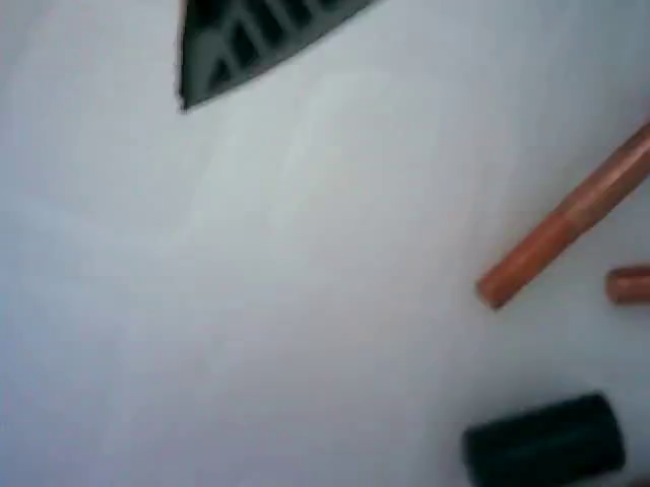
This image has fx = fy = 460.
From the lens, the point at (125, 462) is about 0.239 meters away.
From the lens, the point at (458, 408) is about 0.258 meters away.
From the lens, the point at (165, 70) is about 0.266 meters away.
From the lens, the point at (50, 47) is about 0.261 meters away.
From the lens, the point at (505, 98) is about 0.284 meters away.
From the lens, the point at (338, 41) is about 0.277 meters away.
